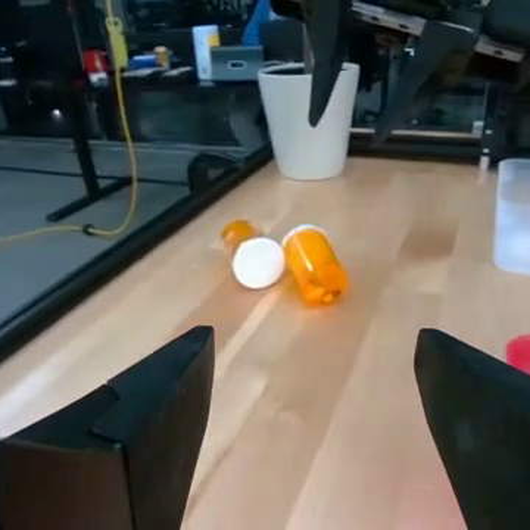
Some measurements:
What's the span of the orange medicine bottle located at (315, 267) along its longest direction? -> Approx. 0.074 m
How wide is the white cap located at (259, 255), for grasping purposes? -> Approx. 0.045 m
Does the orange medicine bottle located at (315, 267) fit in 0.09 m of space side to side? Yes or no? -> Yes
